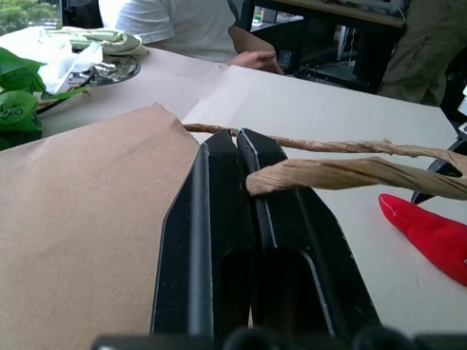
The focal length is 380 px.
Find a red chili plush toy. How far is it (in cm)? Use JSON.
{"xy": [443, 240], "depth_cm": 29.9}
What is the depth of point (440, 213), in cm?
36.7
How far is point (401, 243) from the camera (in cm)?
31.9
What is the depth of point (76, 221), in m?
0.177
